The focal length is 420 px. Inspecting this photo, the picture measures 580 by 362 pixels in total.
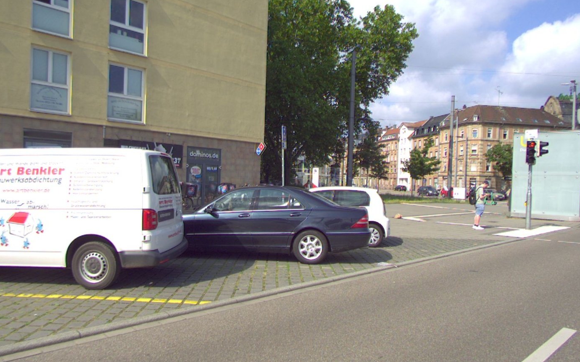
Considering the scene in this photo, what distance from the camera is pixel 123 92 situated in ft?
53.1

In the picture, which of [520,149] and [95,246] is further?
[520,149]

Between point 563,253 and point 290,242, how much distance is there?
689 cm

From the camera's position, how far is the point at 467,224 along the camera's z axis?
1780 centimetres

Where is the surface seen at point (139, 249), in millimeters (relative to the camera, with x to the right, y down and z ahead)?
(-2063, 906, 5521)

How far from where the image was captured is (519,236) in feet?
45.1

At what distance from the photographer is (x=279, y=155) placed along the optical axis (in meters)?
48.7

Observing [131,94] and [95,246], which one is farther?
[131,94]

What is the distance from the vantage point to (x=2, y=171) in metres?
5.22

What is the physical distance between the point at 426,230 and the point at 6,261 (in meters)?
12.6

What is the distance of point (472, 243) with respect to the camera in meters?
11.5

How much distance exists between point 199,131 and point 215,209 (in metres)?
11.2

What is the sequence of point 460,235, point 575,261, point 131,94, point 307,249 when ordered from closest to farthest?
point 307,249 → point 575,261 → point 460,235 → point 131,94

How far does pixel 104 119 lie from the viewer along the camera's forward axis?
15.4 metres

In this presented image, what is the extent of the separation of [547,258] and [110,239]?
29.2 feet

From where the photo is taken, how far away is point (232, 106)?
65.8 feet

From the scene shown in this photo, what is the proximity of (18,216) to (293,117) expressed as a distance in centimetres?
2596

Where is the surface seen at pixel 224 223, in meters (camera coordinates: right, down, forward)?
(-1.25, 0.77, 7.79)

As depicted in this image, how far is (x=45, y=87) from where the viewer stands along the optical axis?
45.9 feet

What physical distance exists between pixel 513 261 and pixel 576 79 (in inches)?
2074

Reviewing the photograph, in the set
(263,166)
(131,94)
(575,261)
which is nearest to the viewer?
(575,261)

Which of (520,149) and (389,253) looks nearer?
(389,253)

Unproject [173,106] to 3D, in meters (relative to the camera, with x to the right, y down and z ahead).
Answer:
(-5.05, -3.11, 17.68)
